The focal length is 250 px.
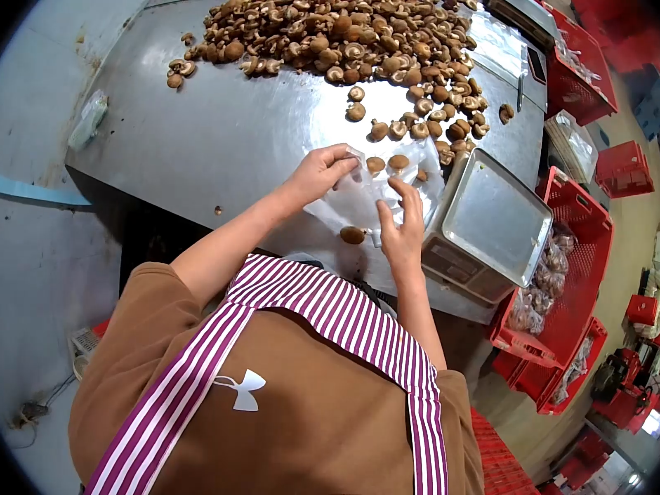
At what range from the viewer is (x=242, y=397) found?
0.16 metres

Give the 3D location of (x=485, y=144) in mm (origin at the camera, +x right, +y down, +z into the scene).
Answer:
(451, -301, 593)

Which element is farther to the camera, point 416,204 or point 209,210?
point 209,210

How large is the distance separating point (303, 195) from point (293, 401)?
0.27m

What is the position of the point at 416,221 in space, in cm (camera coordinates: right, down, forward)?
(13.2, -4.0, 37.4)

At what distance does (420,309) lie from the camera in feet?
1.27

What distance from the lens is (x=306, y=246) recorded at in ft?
2.07

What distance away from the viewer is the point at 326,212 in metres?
0.60

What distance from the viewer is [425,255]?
58.1 centimetres

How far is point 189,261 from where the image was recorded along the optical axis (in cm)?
31.3

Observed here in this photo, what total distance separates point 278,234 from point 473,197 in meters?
0.48

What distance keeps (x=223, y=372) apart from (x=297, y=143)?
547 mm

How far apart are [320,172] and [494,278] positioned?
550mm

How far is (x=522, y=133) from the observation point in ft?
1.87

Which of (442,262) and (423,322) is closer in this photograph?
(423,322)

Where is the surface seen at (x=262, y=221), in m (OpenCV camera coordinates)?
(-0.096, -0.037, 0.352)

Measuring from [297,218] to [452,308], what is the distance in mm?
499

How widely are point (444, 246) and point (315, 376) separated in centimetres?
45.5

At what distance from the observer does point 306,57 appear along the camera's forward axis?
21.22 inches

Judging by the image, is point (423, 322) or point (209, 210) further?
point (209, 210)

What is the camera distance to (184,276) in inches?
12.08
